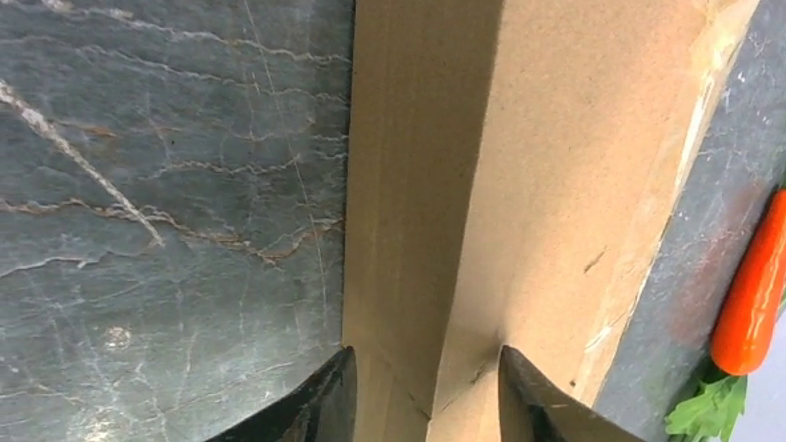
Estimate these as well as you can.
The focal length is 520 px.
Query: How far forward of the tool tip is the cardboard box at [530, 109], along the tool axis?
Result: 0.5 in
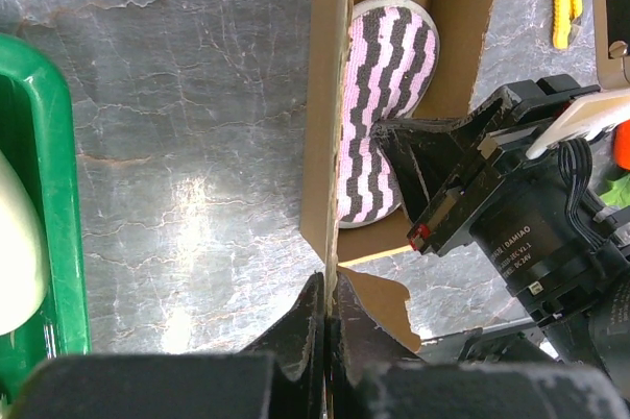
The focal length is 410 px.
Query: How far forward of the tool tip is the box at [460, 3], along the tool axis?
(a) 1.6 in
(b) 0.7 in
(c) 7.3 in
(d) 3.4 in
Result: c
